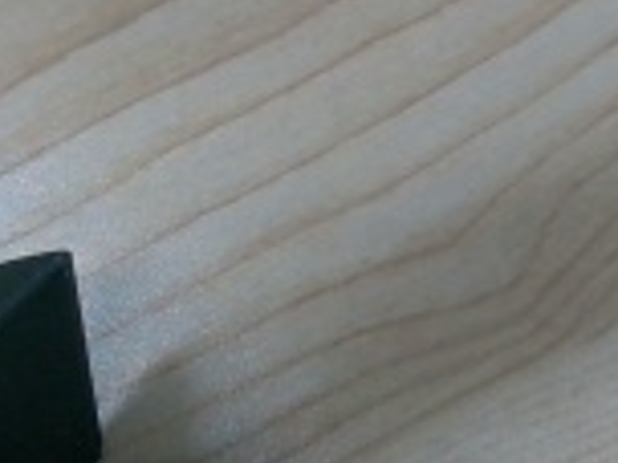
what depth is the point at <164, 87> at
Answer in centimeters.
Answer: 16.3cm.
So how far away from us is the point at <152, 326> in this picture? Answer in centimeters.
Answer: 14.0cm.
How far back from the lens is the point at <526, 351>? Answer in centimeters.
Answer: 13.1cm.
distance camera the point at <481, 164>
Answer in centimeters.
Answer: 14.8cm.
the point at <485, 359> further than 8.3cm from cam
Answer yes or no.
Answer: Yes.
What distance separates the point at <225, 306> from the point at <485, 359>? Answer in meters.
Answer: 0.041m.
